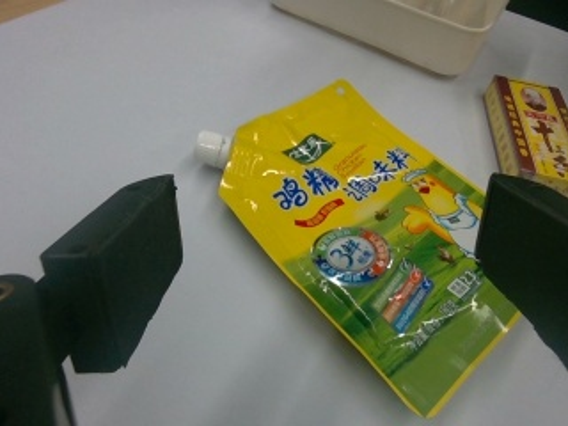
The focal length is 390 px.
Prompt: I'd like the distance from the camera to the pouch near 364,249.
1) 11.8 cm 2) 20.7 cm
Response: 2) 20.7 cm

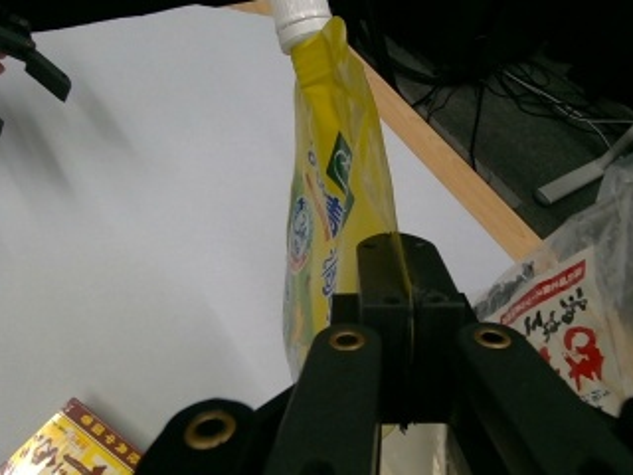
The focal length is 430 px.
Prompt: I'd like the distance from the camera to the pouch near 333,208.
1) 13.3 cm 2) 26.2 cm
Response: 1) 13.3 cm

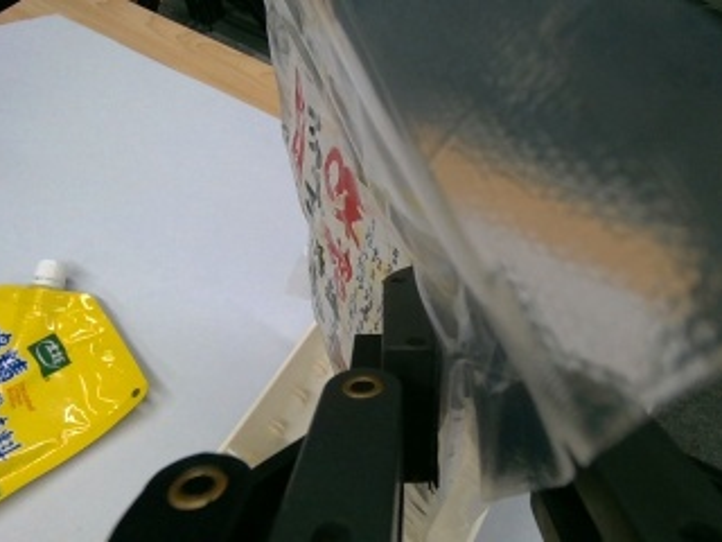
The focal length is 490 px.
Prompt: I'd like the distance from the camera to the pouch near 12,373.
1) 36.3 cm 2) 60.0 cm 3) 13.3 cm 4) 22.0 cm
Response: 1) 36.3 cm

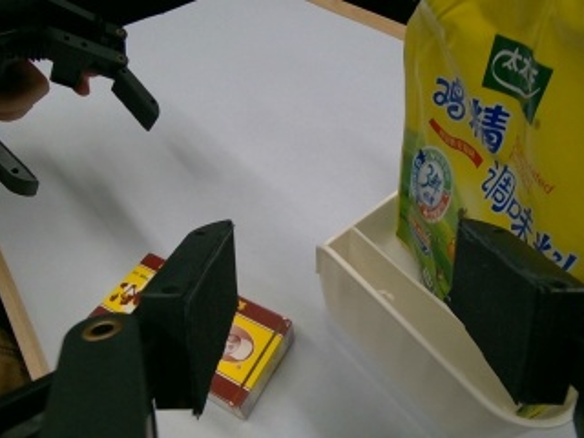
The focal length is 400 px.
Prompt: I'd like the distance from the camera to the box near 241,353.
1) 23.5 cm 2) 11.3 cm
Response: 1) 23.5 cm

